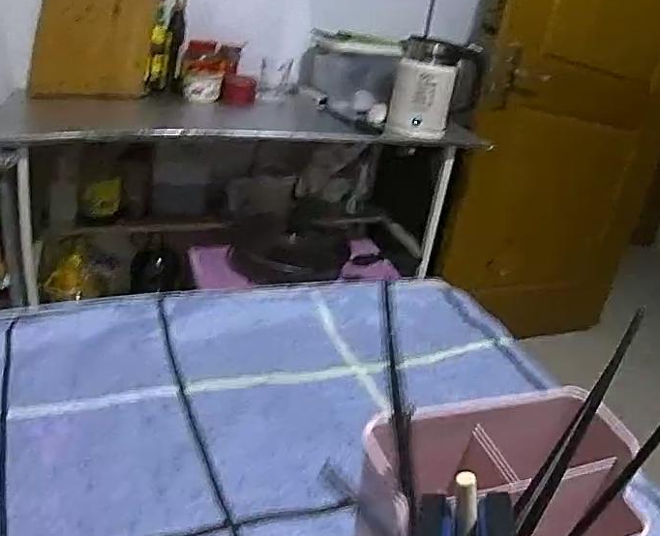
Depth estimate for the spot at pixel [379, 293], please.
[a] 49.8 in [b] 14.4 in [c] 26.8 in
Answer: c
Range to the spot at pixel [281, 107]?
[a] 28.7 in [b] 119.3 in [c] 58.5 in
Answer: c
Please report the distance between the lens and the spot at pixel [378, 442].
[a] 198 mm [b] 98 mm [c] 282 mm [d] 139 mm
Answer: c
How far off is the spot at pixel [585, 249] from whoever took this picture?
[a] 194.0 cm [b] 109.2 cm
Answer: a
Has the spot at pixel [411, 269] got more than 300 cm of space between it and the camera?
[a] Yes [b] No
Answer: b
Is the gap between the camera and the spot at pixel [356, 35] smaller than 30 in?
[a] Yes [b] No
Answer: b
